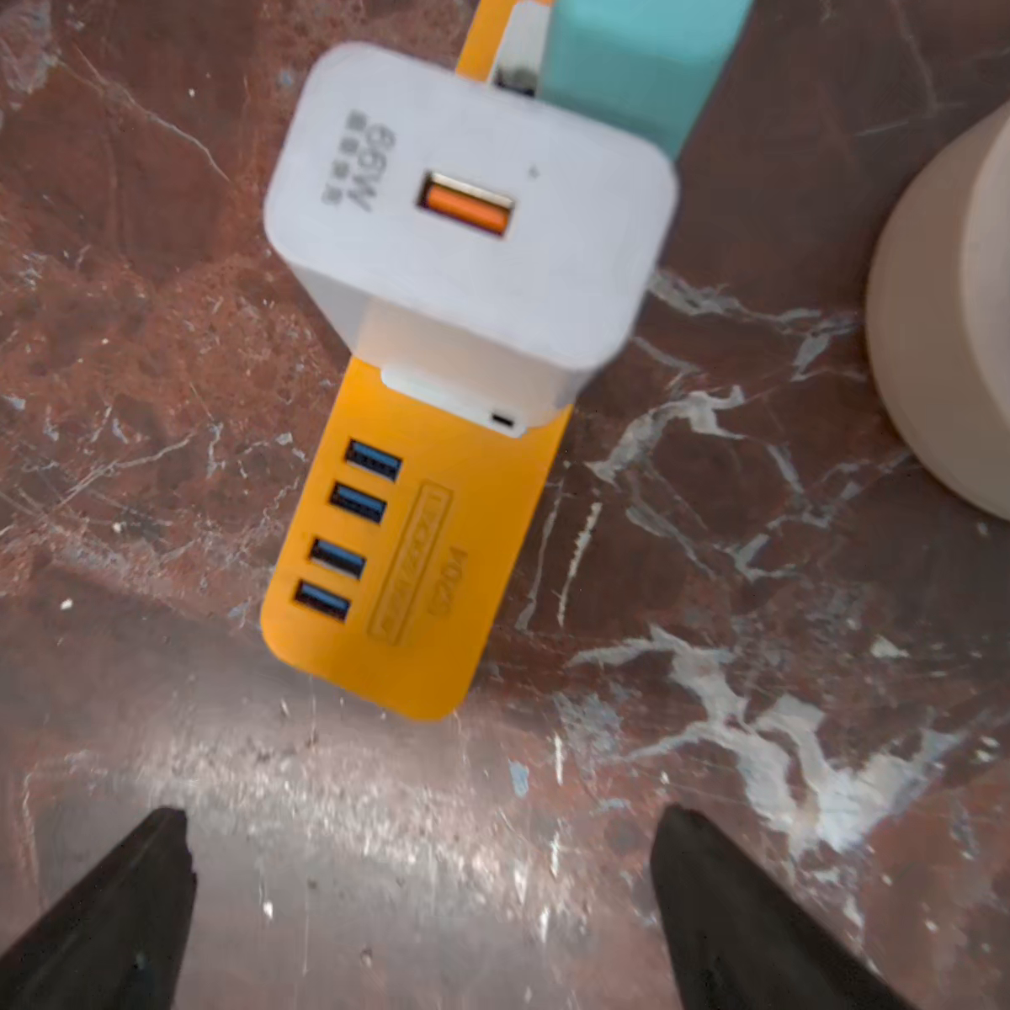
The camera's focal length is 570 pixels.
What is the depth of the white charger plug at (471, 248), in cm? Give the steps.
Physical span ≈ 5.1 cm
Opposite edges: (273, 177), (639, 309)
Span in the image = √((639 - 273)² + (309 - 177)²) = 389 px
Distance = focal length × physical span / span in the image = 570 × 5.1 / 389 = 7.5 cm
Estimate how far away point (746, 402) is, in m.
0.148
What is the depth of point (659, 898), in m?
0.101
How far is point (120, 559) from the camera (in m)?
0.162
